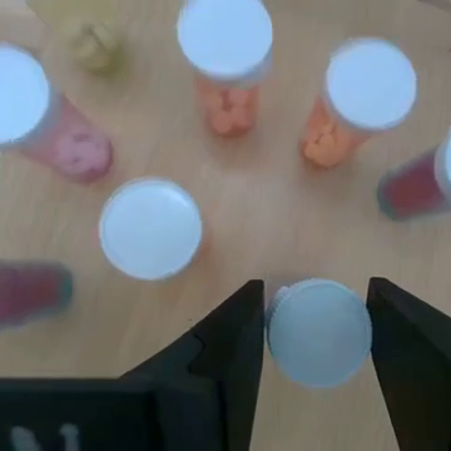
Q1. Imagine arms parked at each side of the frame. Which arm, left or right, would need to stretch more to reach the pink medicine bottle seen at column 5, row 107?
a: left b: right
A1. b

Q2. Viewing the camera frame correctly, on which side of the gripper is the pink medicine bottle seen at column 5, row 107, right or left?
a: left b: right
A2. a

